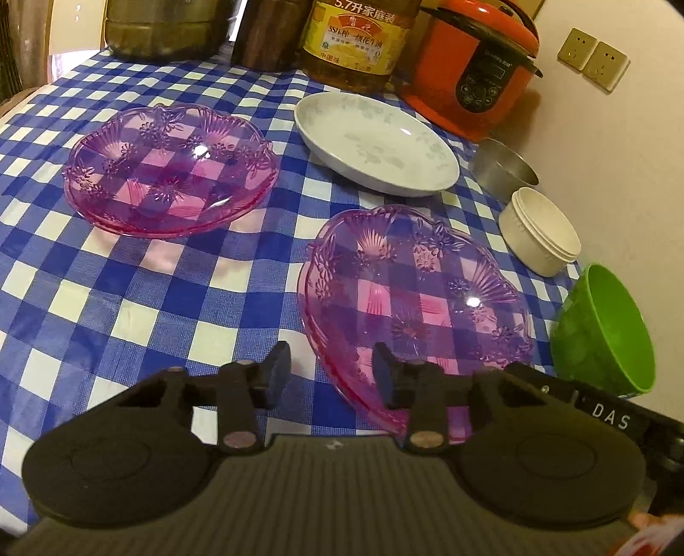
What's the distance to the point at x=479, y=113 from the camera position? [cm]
Roughly 46.0 cm

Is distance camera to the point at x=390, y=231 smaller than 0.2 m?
No

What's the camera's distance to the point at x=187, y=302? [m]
Roughly 0.198 m

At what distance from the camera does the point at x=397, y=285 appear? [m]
Roughly 0.256 m

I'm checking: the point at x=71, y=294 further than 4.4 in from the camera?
Yes

